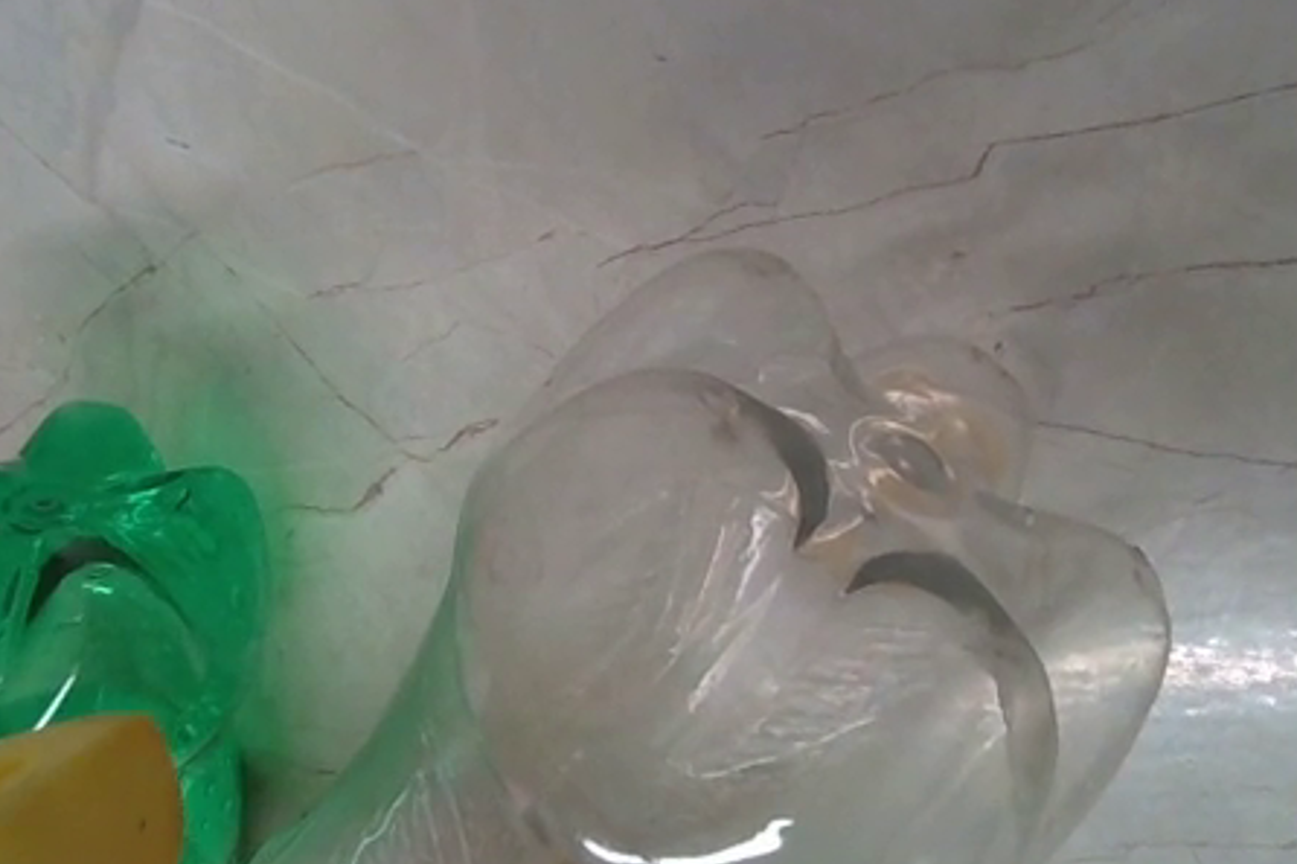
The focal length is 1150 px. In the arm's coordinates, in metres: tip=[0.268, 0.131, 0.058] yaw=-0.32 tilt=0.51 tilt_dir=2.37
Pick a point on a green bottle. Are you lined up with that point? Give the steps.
Green bottle: at (74, 583)
Spot straight below the gripper: (921, 548)
Gap right in the picture ≈ -0.105 m
Gap up in the picture ≈ -0.011 m
Picture right, in the arm's axes = (cos(yaw), sin(yaw)) = (cos(-0.32), sin(-0.32)) = (0.949, -0.315)
Picture up, in the arm's axes = (-sin(yaw), cos(yaw)) = (0.315, 0.949)
Move = gap right · picture right + gap up · picture up = -0.105 · (0.949, -0.315) + (-0.011) · (0.315, 0.949) = (-0.103, 0.023) m
New position = tip + move = (0.268, 0.131) + (-0.103, 0.023) = (0.165, 0.154) m
Length of the move = √((-0.103)² + 0.023²) = 0.106 m
Lined up (within 0.02 m)? 0.106 ≥ 0.02, so no
